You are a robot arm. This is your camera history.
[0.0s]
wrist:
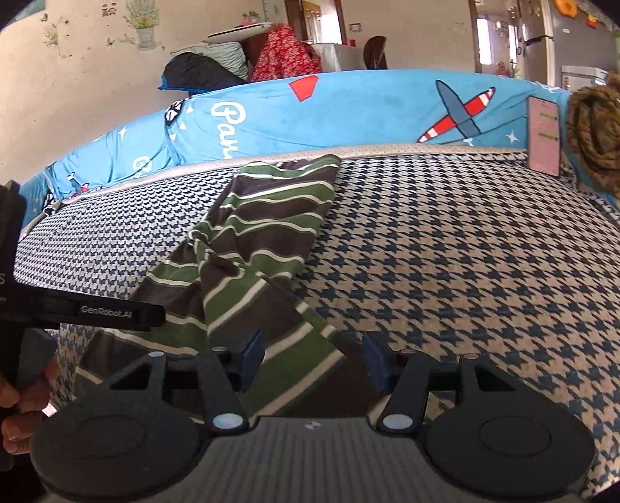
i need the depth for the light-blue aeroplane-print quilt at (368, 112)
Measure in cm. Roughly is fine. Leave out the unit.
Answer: 49
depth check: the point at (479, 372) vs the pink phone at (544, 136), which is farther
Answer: pink phone at (544, 136)
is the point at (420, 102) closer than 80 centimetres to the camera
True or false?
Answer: True
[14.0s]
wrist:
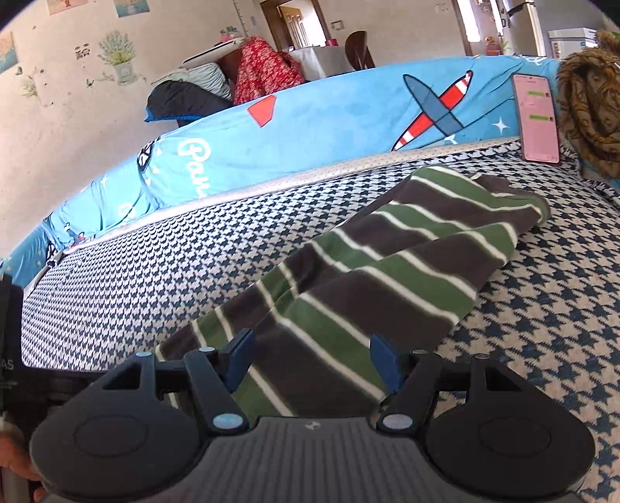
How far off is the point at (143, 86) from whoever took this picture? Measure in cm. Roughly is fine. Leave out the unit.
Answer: 141
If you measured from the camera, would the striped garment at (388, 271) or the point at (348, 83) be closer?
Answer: striped garment at (388, 271)
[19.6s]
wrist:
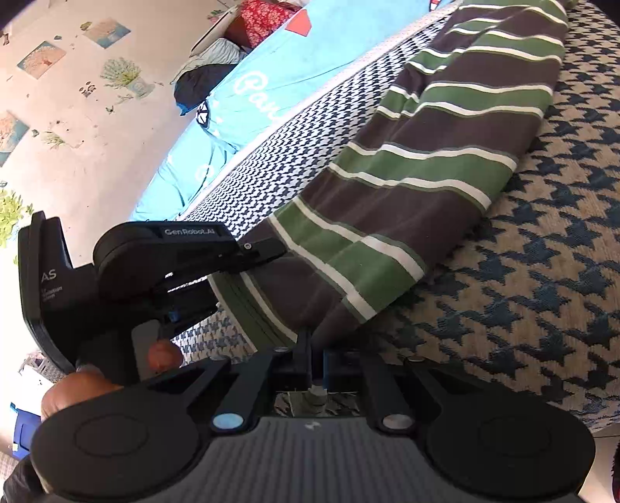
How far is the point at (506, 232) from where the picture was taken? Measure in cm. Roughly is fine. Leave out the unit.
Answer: 12
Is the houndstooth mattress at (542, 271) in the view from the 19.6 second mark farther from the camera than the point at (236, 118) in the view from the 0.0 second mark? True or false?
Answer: False
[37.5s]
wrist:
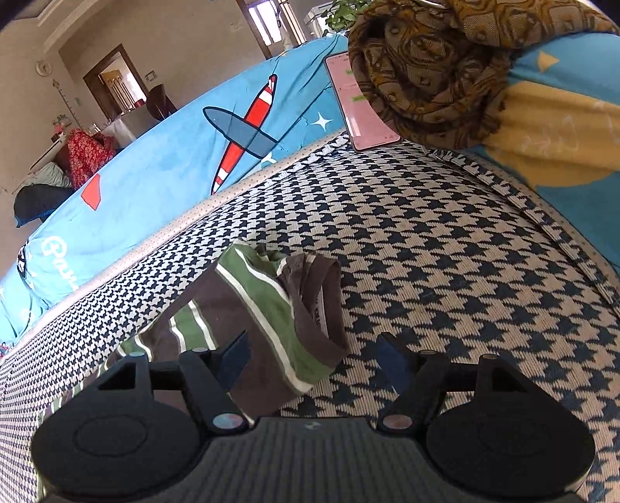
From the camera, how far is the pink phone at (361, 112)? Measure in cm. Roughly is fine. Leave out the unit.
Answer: 38
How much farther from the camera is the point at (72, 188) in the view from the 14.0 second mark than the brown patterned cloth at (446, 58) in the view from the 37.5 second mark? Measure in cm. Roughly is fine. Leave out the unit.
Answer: 98
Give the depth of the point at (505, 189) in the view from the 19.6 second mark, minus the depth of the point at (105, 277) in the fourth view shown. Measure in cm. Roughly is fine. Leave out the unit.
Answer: -33
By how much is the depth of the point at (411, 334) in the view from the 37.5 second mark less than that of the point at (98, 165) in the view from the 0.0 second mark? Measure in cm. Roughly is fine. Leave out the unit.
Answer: 50
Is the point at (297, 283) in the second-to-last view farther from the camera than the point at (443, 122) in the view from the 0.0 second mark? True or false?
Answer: False
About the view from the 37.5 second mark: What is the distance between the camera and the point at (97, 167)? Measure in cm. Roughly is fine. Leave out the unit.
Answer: 123
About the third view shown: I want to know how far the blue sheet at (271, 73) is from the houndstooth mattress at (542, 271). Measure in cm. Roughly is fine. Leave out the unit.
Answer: 59
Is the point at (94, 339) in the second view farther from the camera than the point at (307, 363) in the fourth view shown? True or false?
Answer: True
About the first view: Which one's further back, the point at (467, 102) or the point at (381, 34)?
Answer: point at (381, 34)
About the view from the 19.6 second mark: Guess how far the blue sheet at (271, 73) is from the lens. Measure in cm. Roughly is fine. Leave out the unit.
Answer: 49
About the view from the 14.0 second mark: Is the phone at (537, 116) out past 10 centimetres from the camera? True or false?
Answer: True
